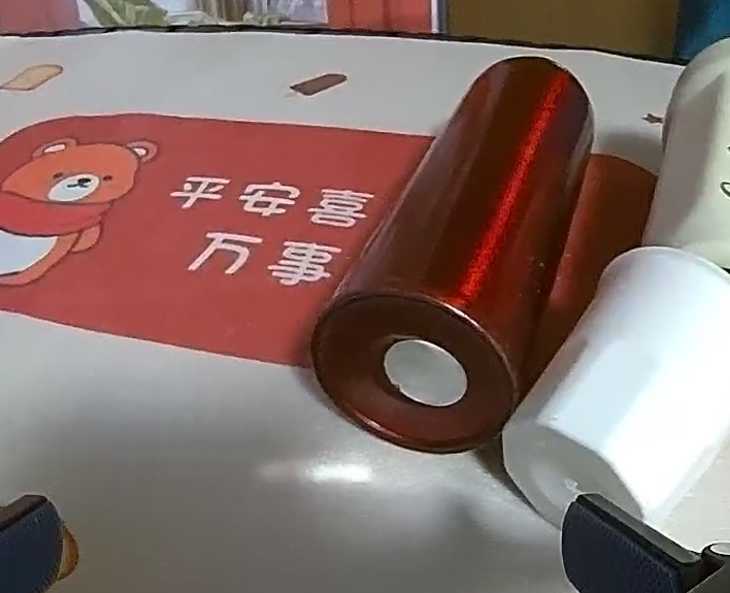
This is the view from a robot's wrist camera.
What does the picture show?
A robot gripper's view of a shiny red cylinder and a white cup lying on a table cover printed with a cartoon bear and Chinese characters.

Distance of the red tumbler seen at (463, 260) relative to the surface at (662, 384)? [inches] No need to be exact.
Approx. 3 inches.

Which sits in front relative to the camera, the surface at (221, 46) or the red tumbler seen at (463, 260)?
The red tumbler seen at (463, 260).

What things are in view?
A shiny red cylinder, a white cup, part of a cream container, a tablecloth with a cartoon bear, and two dark gripper fingers are in view.

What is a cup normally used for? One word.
Drinking

